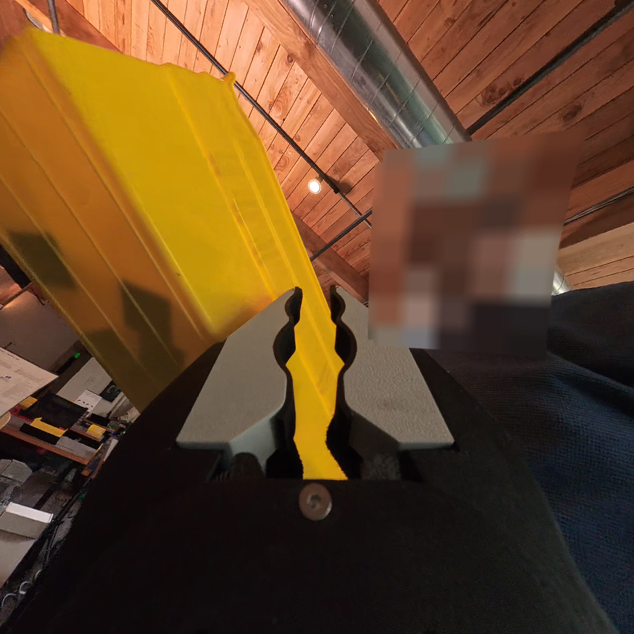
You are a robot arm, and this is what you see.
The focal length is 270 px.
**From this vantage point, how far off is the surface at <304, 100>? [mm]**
About 2012 mm

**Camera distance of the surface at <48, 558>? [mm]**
About 1340 mm

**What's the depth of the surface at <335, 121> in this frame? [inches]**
About 80.3 in

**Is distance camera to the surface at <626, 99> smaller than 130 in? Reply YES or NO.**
YES

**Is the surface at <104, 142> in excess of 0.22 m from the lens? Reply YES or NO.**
NO

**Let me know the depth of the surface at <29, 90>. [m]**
About 0.082 m

